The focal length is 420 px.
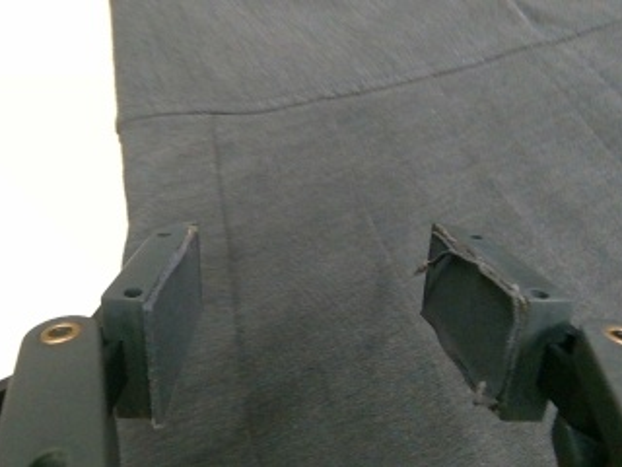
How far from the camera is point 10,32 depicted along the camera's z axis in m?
0.182

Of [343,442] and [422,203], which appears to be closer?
[343,442]

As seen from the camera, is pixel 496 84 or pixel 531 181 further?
pixel 496 84

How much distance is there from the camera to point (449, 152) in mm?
185

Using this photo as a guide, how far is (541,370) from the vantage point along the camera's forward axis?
7.4 cm

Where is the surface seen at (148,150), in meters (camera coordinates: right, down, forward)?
(-0.064, -0.033, 0.162)

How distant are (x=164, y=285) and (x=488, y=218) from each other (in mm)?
135

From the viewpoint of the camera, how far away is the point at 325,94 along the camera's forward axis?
19.1cm

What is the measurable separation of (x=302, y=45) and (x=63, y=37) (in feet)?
0.365

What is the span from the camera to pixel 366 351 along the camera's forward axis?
0.134 m

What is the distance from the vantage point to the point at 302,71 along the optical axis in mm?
197

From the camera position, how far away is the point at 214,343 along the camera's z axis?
0.128m

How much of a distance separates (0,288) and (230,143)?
96 mm

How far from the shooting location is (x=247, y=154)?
0.168m

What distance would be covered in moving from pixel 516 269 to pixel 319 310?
2.71 inches

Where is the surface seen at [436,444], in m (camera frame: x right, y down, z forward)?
(0.036, 0.061, 0.124)

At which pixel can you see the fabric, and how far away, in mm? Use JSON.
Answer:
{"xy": [374, 146], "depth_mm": 180}

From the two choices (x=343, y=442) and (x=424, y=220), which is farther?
(x=424, y=220)
